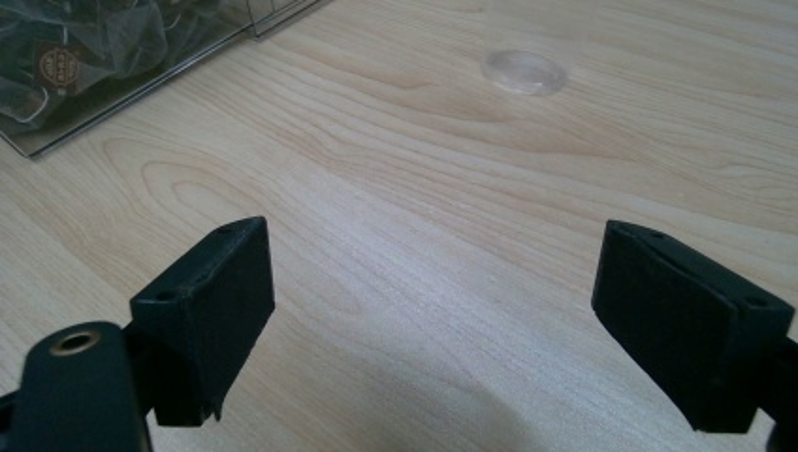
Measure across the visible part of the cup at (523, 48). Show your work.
Actual size ≈ 4.7 cm
Opposite edges: (486, 48), (578, 48)
Apparent size = 578 - 486 = 92 px
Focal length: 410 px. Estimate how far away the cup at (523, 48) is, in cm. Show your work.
Depth = focal length * actual size / apparent size = 410 * 4.7 / 92 = 20.9 cm
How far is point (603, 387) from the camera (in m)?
0.13
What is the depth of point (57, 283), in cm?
15.0
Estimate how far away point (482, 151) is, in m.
0.20
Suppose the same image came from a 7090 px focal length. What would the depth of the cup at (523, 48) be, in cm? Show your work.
Depth = focal length * actual size / apparent size = 7090 * 4.7 / 92 = 362.2 cm
